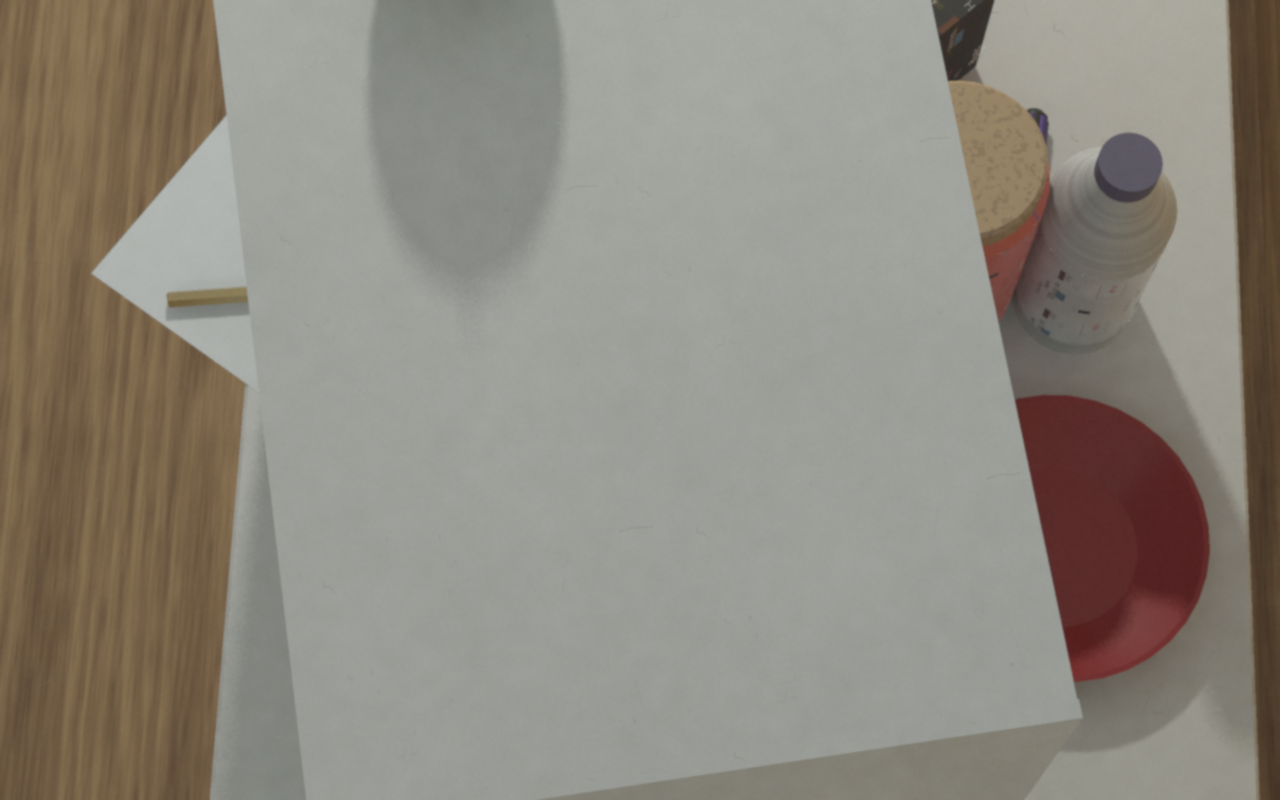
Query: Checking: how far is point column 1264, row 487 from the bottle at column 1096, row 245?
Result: 0.80 metres.
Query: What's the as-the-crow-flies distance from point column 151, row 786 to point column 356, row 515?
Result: 1.08 metres.
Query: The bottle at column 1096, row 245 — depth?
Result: 1.34 metres.
